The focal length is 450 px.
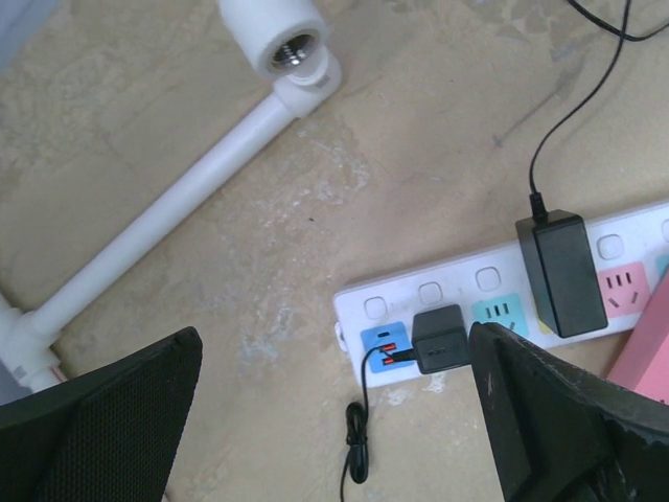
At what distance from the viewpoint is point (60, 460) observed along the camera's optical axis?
0.270 feet

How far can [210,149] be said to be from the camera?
384mm

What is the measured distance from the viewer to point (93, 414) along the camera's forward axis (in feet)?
0.30

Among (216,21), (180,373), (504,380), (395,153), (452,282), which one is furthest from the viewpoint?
(216,21)

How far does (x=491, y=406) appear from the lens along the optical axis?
123mm

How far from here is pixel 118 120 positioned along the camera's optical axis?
40.2 cm

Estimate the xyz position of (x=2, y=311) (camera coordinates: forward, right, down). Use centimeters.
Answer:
(42.6, -30.0, 5.5)

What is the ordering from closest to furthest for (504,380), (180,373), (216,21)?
1. (504,380)
2. (180,373)
3. (216,21)

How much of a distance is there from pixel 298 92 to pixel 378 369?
21.2 cm

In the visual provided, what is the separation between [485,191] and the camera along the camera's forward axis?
1.099 ft

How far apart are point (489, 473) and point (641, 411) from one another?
0.33 m

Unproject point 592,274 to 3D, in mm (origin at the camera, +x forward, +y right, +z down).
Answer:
(253, 152, 14)

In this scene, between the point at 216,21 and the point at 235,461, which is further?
the point at 235,461

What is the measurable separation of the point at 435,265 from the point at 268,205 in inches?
5.77

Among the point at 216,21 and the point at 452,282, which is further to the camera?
the point at 216,21

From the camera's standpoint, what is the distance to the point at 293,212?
0.37m

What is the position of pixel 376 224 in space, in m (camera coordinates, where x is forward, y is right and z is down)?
(0.357, 0.034, -0.021)

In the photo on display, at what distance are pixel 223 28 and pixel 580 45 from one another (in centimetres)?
27.6

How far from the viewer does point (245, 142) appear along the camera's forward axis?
0.35m

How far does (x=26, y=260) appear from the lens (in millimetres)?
438

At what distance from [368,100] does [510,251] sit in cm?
15.8

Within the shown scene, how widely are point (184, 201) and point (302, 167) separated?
0.325 ft

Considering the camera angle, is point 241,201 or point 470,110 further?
point 241,201
